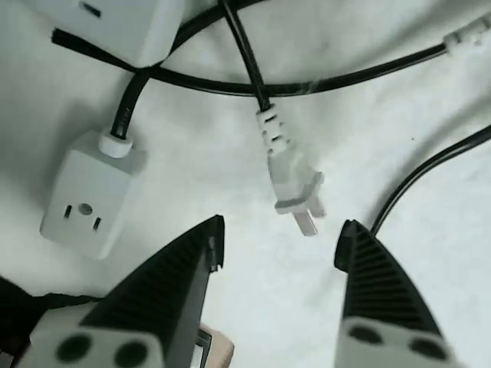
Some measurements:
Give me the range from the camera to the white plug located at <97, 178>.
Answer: Estimated at 13.3 cm.
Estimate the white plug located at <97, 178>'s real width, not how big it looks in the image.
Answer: Roughly 2.9 cm.
